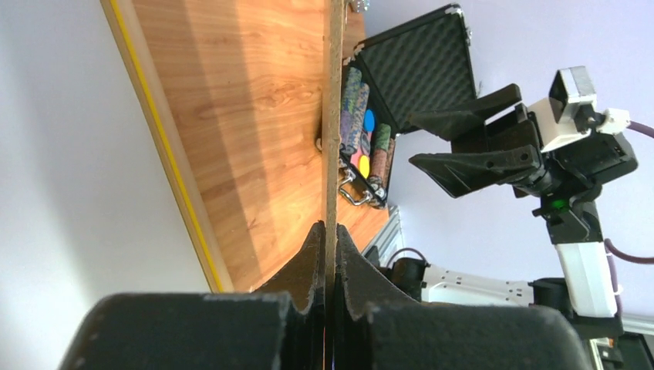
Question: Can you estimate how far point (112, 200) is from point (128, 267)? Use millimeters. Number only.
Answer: 65

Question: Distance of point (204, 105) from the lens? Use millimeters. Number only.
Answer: 387

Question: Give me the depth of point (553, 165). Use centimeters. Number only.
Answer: 40.2

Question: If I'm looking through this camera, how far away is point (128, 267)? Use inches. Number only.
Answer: 12.2

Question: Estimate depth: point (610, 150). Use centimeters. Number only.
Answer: 36.0

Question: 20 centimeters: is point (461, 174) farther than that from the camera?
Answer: yep

